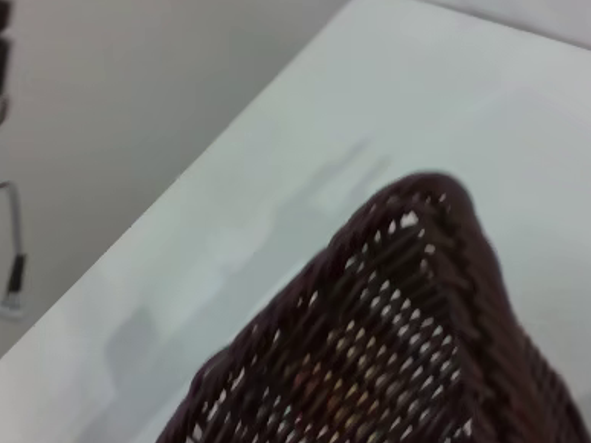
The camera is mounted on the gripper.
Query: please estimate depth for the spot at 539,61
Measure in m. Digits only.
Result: 0.615
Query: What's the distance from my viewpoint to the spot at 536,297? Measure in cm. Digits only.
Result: 49.2
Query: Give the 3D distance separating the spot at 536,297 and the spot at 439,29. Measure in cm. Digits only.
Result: 30.4
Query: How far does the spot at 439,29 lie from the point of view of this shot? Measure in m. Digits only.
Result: 0.729
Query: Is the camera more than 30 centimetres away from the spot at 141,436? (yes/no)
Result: Yes.
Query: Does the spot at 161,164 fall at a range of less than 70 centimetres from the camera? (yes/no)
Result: No.
